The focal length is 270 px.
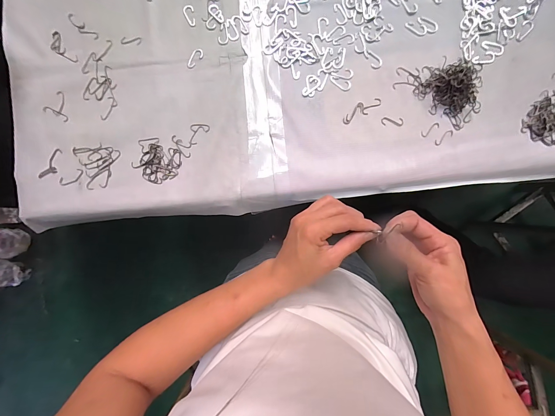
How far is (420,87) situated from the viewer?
1.477 feet

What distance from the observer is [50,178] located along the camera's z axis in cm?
46.5

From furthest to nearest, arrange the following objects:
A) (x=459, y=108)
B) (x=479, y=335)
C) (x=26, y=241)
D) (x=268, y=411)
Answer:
1. (x=26, y=241)
2. (x=459, y=108)
3. (x=479, y=335)
4. (x=268, y=411)

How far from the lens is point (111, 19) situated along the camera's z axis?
1.548 feet

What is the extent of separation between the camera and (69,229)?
1265mm

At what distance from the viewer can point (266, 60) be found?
461 mm

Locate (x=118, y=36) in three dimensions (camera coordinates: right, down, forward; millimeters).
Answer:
(-279, -300, 474)

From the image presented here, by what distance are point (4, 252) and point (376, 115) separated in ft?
5.223

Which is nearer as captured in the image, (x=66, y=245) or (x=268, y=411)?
(x=268, y=411)

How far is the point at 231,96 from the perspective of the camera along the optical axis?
465 mm

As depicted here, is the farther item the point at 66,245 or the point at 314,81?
the point at 66,245

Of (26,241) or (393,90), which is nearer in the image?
(393,90)

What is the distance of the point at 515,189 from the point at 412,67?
1017 millimetres

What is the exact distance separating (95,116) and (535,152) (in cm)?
74.4

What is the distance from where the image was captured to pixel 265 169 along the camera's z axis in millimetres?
457

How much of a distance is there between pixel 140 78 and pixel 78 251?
3.929ft

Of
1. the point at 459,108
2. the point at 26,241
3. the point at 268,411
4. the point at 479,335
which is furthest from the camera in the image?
the point at 26,241

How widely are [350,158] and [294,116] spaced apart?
0.390ft

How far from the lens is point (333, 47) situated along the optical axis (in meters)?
0.457

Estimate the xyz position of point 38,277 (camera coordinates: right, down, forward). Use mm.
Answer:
(-1107, 324, 1254)

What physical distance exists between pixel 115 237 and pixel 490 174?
60.03 inches

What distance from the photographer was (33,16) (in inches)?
18.81

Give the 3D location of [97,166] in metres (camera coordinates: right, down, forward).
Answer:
(-0.313, -0.073, 0.470)
